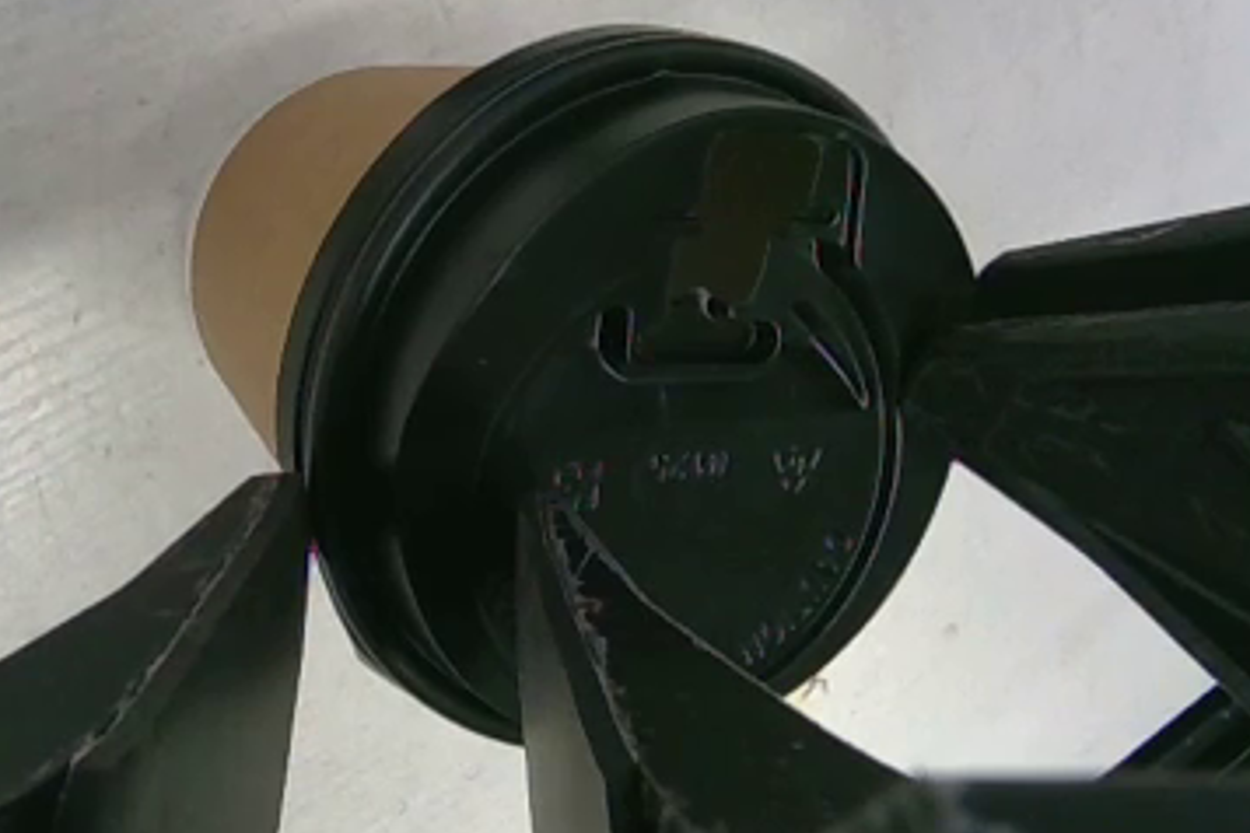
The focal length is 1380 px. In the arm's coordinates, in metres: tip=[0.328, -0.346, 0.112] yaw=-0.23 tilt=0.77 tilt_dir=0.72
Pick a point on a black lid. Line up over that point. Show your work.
Black lid: at (688, 379)
Where the gripper would land: (405, 516)
Gap right in the picture ~ 0.033 m
Gap up in the picture ~ 0.012 m
Picture right, in the arm's axes = (cos(yaw), sin(yaw)) = (cos(-0.23), sin(-0.23)) = (0.974, -0.228)
Picture up, in the arm's axes = (-sin(yaw), cos(yaw)) = (0.228, 0.974)
Move = gap right * picture right + gap up * picture up = 0.033 * (0.974, -0.228) + 0.012 * (0.228, 0.974) = (0.035, 0.004) m
Goal = tip + move = (0.328, -0.346) + (0.035, 0.004) = (0.363, -0.342) m
Distance to move = sqrt(0.035**2 + 0.004**2) = 0.035 m
Lined up before the move (within 0.02 m)? 0.035 >= 0.02, so no
